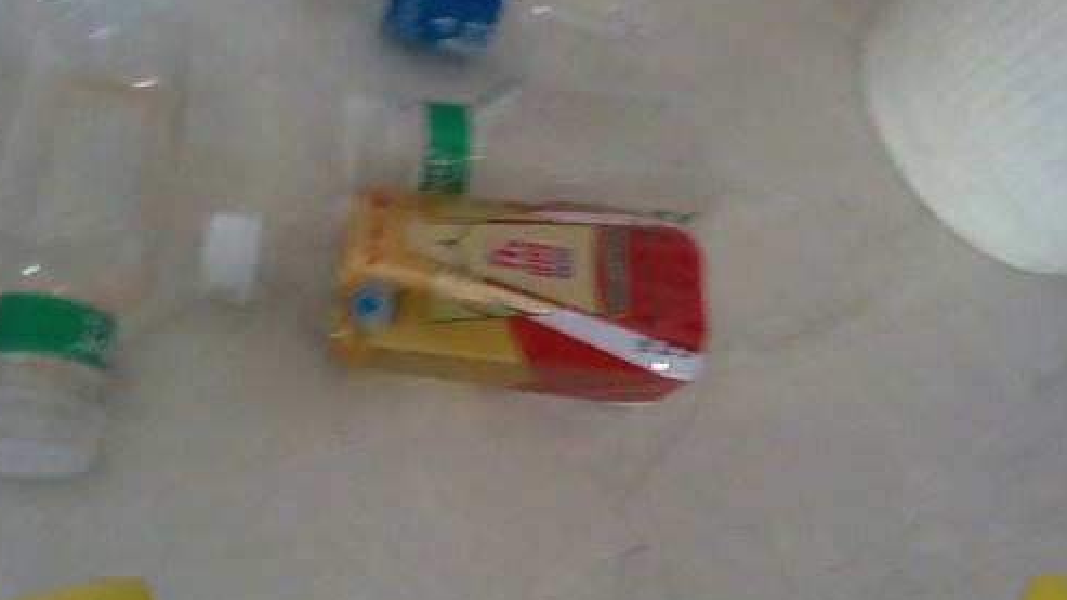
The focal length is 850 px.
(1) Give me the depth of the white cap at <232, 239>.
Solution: About 285 mm.
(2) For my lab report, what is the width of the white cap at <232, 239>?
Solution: I'd say 19 mm.
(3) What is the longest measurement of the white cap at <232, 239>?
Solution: around 29 mm
